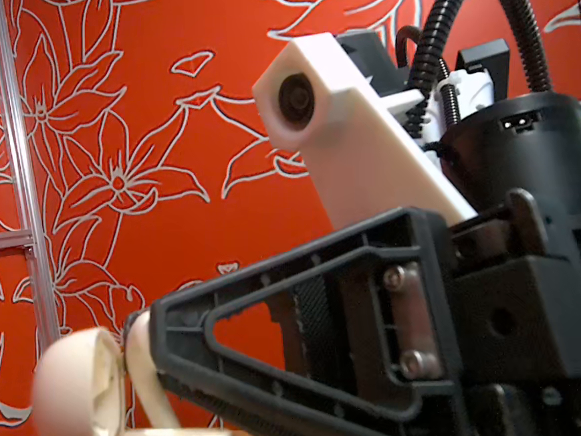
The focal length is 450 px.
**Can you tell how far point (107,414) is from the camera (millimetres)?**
About 77 millimetres.

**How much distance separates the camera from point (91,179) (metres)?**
Depth: 0.888 metres.

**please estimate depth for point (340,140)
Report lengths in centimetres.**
Approximately 17.7 centimetres.

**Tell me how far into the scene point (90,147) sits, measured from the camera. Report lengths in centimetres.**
Close to 88.2 centimetres.

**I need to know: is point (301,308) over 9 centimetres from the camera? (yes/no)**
yes

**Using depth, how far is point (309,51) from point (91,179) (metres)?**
Roughly 0.835 metres.

